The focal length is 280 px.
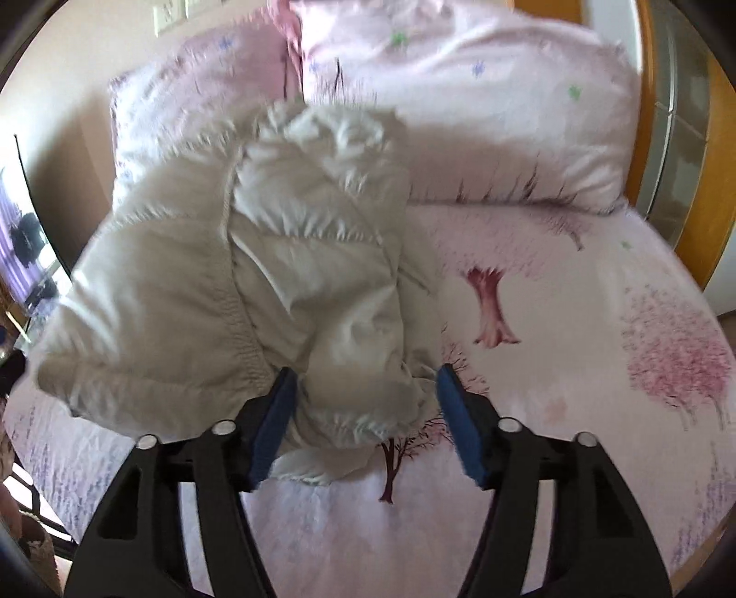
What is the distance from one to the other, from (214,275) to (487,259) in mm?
261

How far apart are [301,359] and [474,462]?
8.4cm

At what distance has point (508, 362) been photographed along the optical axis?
7.65 inches

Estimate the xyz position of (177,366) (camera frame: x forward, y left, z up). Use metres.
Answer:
(0.103, 0.083, -0.030)

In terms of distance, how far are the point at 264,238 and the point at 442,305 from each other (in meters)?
0.163

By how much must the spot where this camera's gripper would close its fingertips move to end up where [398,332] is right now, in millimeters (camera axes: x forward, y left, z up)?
(4, -14, 21)

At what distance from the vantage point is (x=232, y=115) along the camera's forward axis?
20.0 cm

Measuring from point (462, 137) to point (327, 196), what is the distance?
0.260m

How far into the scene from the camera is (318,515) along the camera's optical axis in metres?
0.131

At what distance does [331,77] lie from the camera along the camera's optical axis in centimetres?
30.9

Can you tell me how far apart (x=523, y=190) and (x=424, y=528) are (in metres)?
0.419

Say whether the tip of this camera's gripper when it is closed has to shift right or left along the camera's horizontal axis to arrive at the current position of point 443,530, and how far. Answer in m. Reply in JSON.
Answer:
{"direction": "right", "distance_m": 0.043}

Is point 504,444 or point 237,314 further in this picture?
point 237,314

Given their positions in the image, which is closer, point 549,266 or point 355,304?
point 355,304

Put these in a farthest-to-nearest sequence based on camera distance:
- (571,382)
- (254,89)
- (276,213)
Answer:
(254,89) → (571,382) → (276,213)

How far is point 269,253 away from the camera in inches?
5.23

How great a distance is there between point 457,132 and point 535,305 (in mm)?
234

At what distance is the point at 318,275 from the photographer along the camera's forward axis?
0.438ft

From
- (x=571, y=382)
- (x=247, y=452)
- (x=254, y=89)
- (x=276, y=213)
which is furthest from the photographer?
(x=254, y=89)

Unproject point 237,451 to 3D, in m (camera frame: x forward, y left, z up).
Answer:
(0.064, 0.035, -0.042)

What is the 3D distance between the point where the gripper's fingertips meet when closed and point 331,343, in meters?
0.024

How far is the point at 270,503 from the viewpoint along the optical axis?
136 millimetres

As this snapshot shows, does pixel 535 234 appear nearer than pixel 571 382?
No

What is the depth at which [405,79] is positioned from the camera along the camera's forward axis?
0.282 m

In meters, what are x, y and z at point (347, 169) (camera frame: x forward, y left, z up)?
(0.167, 0.012, 0.083)

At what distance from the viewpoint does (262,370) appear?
0.381 feet

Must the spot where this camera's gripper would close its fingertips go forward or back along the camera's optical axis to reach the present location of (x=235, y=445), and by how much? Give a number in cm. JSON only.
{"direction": "back", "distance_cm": 6.3}
